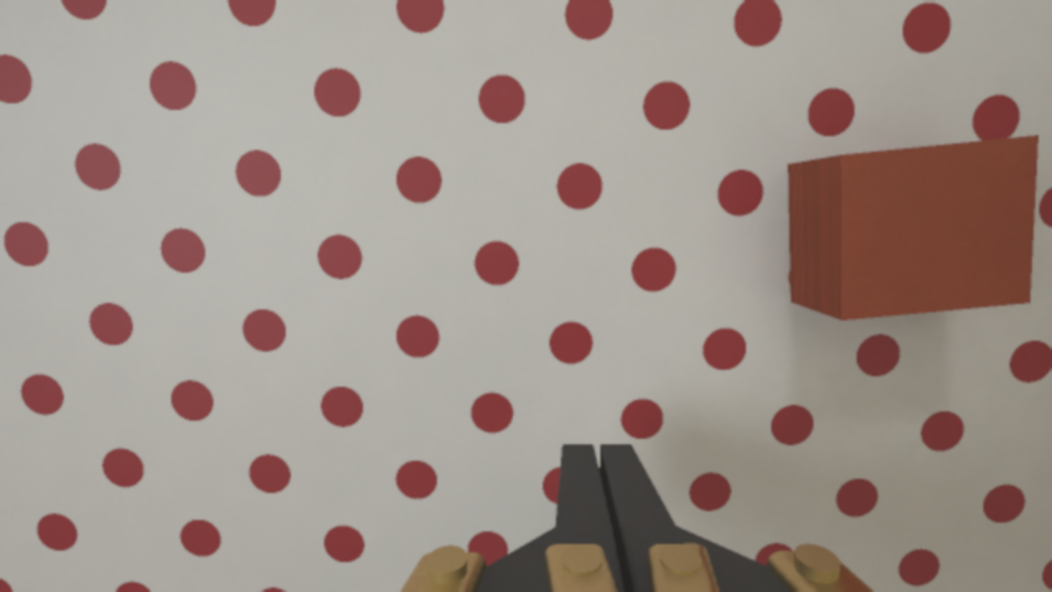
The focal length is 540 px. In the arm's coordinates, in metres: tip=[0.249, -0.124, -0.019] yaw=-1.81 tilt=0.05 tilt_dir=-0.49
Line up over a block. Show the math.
Block: pixel (914, 229)
Going straight down, the gripper lands at: (581, 435)
Error right in the picture ≈ 0.058 m
Error up in the picture ≈ 0.047 m
Picture right, in the arm's axes = (cos(yaw), sin(yaw)) = (cos(-1.81), sin(-1.81)) = (-0.237, -0.972)
Picture up, in the arm's axes = (-sin(yaw), cos(yaw)) = (0.972, -0.237)
Move = error right * picture right + error up * picture up = 0.058 * (-0.237, -0.972) + 0.047 * (0.972, -0.237) = (0.032, -0.068) m
New position = tip + move = (0.249, -0.124) + (0.032, -0.068) = (0.281, -0.192) m
Length of the move = sqrt(0.032^2 + (-0.068)^2) = 0.075 m
Lined up before moving (within 0.02 m)? 0.075 >= 0.02, so no
